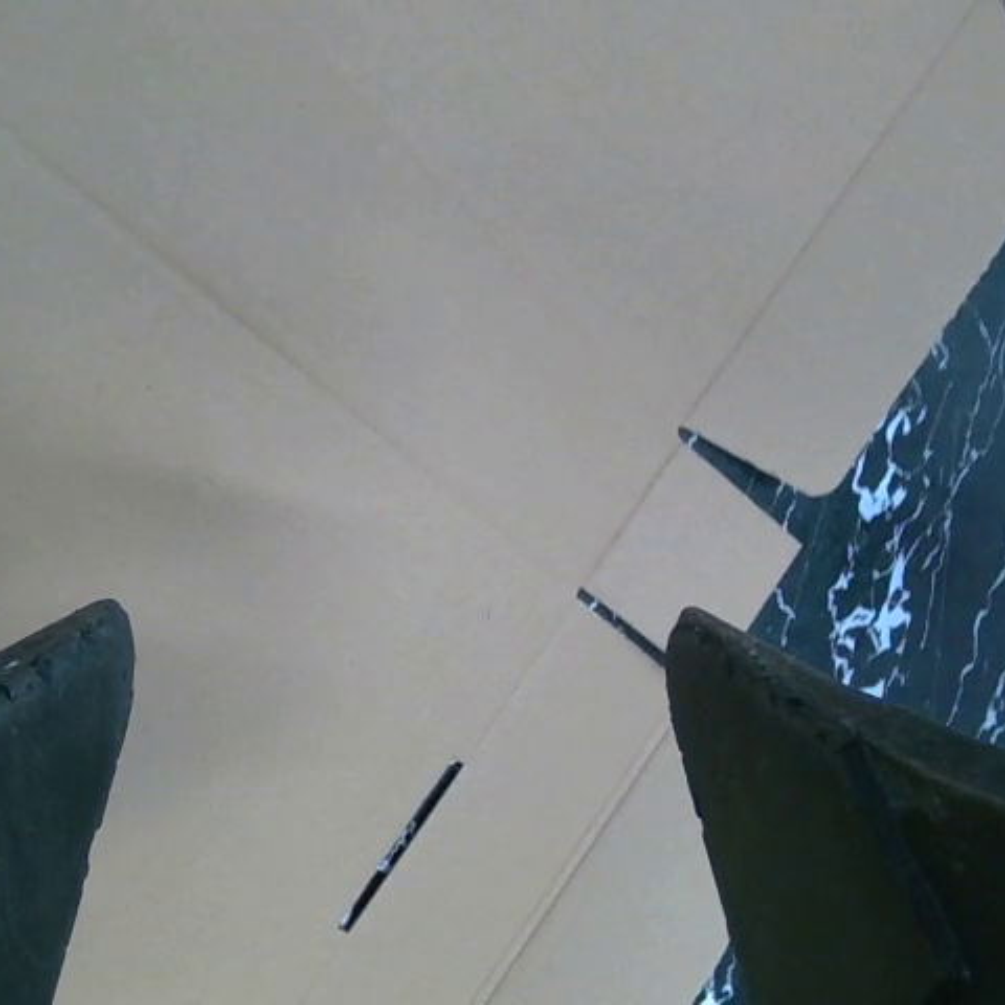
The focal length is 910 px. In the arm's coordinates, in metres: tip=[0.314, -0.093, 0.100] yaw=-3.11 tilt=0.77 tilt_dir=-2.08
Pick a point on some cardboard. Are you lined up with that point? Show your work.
Cardboard: at (214, 313)
Spot straight below the gripper: (248, 511)
Gap right in the image: about -0.006 m
Gap up in the image: about 0.047 m
Image right, in the arm's axes = (cos(yaw), sin(yaw)) = (cos(-3.11), sin(-3.11)) = (-1.000, -0.032)
Image up, in the arm's axes = (-sin(yaw), cos(yaw)) = (0.032, -1.000)
Move = gap right * image right + gap up * image up = -0.006 * (-1.000, -0.032) + 0.047 * (0.032, -1.000) = (0.008, -0.047) m
Goal = tip + move = (0.314, -0.093) + (0.008, -0.047) = (0.322, -0.140) m
Distance to move = sqrt(0.008^2 + (-0.047)^2) = 0.048 m
Lined up (within 0.02 m)? 0.048 >= 0.02, so no
